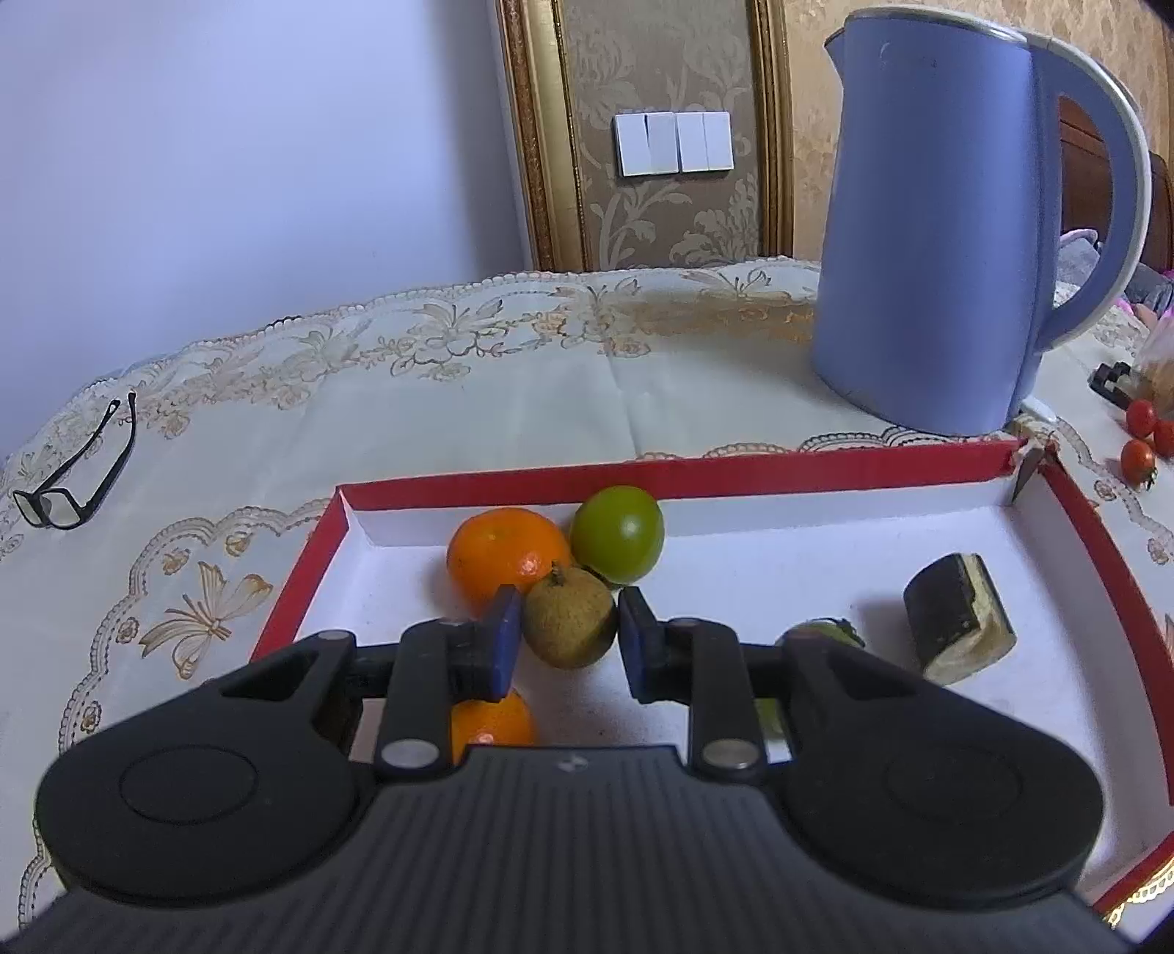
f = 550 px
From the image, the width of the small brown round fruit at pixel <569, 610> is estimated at 1 inch.
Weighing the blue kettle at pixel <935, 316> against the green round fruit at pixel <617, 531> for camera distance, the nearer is the green round fruit.
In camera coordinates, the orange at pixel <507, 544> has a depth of 7 inches.
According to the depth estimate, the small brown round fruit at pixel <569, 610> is 5 inches from the camera.
